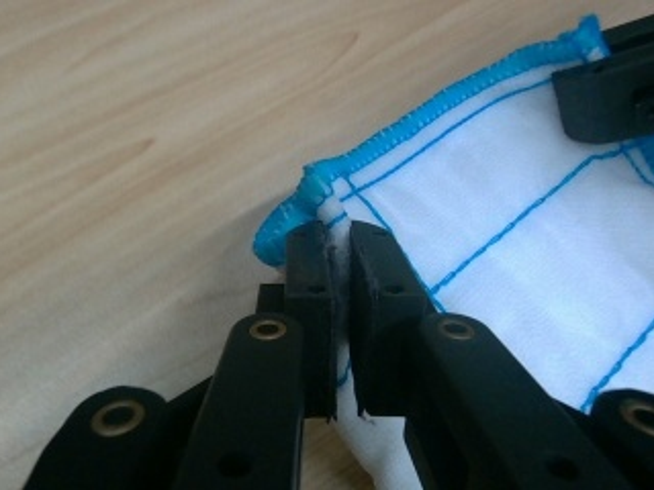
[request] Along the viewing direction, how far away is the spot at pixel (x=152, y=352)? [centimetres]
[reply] 12.0 cm.
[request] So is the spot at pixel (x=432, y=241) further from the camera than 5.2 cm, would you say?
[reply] Yes.
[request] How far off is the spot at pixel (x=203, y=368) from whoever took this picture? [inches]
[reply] 4.7 in.
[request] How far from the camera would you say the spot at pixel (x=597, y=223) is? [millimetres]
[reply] 139 mm.
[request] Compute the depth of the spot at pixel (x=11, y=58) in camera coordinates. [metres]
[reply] 0.159 m.
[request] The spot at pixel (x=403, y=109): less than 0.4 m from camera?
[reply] Yes.
